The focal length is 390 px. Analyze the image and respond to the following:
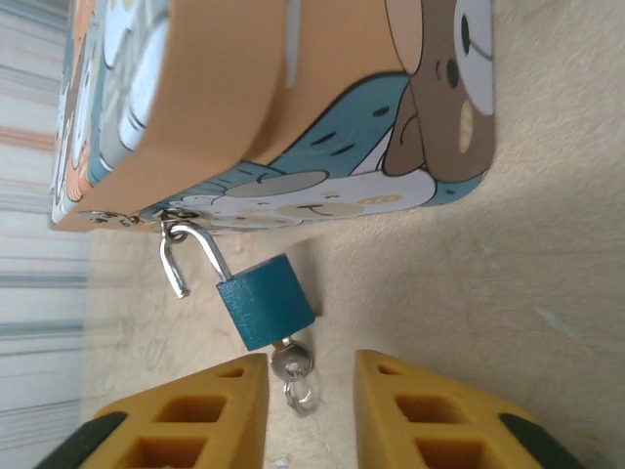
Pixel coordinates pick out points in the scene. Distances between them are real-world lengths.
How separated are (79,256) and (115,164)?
65.4cm

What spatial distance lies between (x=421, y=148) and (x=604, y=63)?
0.036 metres

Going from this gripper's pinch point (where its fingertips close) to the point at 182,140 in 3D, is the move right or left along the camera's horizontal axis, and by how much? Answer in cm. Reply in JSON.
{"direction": "left", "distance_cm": 1.7}

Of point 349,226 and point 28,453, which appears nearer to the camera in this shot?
point 349,226

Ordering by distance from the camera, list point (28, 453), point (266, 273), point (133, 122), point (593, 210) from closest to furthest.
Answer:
point (133, 122), point (593, 210), point (266, 273), point (28, 453)

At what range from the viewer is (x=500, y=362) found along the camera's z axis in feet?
0.262

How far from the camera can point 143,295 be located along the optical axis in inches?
12.12

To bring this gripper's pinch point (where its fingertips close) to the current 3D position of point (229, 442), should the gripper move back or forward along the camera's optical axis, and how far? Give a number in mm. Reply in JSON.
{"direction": "back", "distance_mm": 35}

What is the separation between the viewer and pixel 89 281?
0.543m

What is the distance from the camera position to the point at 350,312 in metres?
0.117

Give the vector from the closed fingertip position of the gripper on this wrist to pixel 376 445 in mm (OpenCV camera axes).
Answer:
(11, 4, -25)

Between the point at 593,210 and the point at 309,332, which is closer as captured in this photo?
the point at 593,210

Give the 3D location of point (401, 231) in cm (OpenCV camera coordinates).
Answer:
(2.5, 0.0, 10.4)

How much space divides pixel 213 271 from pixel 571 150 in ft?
0.546

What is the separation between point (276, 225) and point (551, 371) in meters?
0.095

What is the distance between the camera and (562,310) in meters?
0.071

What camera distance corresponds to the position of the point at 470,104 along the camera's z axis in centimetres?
7.8

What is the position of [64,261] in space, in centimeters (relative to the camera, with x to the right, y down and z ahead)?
(-38.8, 4.6, 60.3)

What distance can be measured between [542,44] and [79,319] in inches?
26.81

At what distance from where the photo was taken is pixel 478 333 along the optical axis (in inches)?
3.32

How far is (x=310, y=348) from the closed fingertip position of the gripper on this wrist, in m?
0.038

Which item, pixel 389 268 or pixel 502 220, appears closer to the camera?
pixel 502 220

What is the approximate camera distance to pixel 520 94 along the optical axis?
0.081 meters

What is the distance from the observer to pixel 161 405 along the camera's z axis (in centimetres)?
6.8

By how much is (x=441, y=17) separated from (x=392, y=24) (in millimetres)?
18

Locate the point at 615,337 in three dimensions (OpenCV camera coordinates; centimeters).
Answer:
(5.2, 1.8, 6.5)

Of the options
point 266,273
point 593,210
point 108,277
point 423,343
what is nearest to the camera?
point 593,210
